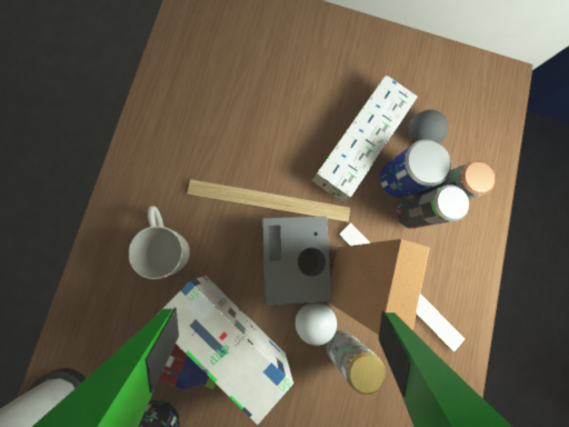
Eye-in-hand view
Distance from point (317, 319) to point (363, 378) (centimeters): 10.4
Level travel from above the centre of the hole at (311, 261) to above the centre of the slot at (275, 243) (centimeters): 6.5
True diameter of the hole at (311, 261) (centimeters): 4.5
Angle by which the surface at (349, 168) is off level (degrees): 0
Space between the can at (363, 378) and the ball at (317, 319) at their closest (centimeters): 0.7
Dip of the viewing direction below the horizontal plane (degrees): 81
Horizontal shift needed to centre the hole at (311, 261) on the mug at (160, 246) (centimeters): 23.8
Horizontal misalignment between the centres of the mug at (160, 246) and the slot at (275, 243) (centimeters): 18.0
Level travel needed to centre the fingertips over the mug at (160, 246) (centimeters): 16.8
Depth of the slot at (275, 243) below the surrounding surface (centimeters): 1.1
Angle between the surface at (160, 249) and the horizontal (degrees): 0
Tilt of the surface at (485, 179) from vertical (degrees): 90
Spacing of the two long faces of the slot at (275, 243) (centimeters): 1.9
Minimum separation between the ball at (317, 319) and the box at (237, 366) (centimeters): 3.9
